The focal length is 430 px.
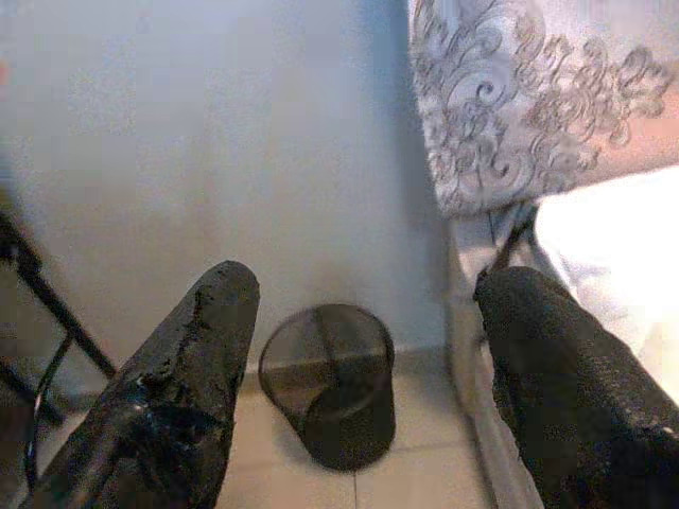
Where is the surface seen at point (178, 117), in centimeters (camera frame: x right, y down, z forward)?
(-24.0, -19.9, 64.2)

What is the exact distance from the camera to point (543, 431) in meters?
0.071

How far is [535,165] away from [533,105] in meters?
0.061

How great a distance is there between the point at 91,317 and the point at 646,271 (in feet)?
3.003

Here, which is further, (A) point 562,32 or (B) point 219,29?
(B) point 219,29

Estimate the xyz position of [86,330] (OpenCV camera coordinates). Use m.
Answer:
(-0.508, 0.160, 0.864)

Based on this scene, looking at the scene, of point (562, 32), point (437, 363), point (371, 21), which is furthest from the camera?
point (437, 363)

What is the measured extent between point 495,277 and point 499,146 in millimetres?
396

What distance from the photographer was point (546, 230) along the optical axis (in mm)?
458

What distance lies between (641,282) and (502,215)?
15.5 cm

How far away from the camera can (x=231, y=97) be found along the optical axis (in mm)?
621

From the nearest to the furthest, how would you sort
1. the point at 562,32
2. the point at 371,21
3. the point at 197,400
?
the point at 197,400
the point at 562,32
the point at 371,21

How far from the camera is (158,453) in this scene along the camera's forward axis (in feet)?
0.196

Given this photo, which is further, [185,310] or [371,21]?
[371,21]

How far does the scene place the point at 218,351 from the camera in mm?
74

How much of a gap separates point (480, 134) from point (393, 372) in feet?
1.959

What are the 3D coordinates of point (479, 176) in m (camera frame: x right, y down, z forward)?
(0.153, -0.081, 0.472)

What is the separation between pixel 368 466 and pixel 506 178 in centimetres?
62.4

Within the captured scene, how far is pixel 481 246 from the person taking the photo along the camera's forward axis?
0.523 metres

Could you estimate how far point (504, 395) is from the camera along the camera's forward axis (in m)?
0.086

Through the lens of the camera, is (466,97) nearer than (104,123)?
Yes

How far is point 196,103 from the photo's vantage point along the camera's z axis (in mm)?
630

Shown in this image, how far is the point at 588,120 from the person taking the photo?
43.6 cm
